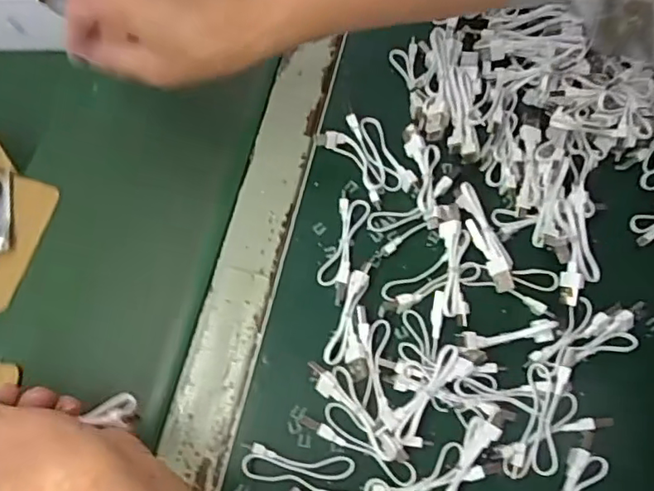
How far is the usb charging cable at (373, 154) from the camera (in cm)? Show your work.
Opposite edges: (344, 117), (416, 196)
True span ≈ 7.6 cm
Apparent span = √((416 − 344)² + (196 − 117)²) = 107 px
Focal length ≈ 560 px
Depth = focal length × true span / apparent span = 560 × 7.6 / 107 = 39.8 cm
